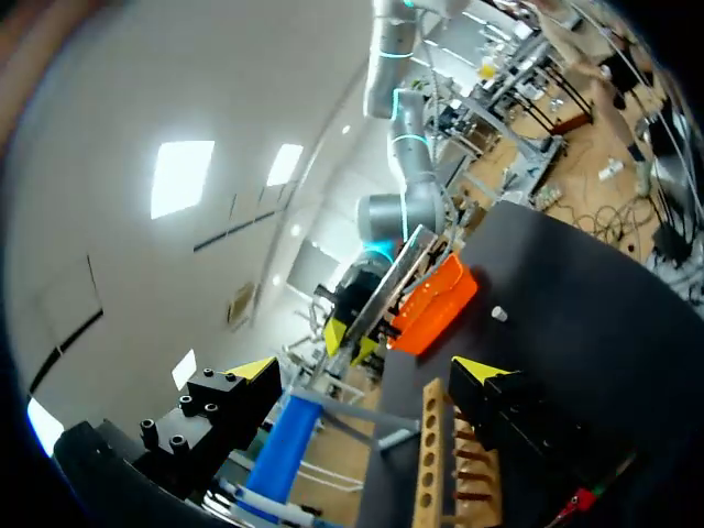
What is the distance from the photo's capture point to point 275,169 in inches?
107.49

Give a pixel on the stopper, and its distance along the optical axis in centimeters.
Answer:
(501, 315), 36.3 centimeters

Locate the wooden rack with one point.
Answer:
[431, 474]

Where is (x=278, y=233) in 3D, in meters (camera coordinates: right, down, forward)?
(-1.589, -0.782, 4.132)

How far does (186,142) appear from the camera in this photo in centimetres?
114.4

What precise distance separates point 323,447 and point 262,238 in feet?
12.141

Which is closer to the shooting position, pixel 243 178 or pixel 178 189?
pixel 178 189

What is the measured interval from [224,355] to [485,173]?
6096 millimetres

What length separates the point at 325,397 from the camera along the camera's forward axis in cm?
41.3

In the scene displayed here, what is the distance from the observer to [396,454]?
401mm

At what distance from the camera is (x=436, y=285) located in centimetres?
65.5

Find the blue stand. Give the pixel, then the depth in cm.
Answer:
(281,463), 27.2 cm

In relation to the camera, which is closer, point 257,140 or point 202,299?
point 257,140

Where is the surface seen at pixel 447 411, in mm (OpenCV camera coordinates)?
(156, 256, 365)

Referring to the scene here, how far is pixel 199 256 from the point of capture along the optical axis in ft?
7.214

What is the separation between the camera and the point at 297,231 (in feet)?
16.428

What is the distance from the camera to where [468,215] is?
2151 mm

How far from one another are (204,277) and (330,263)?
3.707 meters

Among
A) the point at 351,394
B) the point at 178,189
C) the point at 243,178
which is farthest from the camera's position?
the point at 351,394

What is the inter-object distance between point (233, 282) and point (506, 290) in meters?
3.864
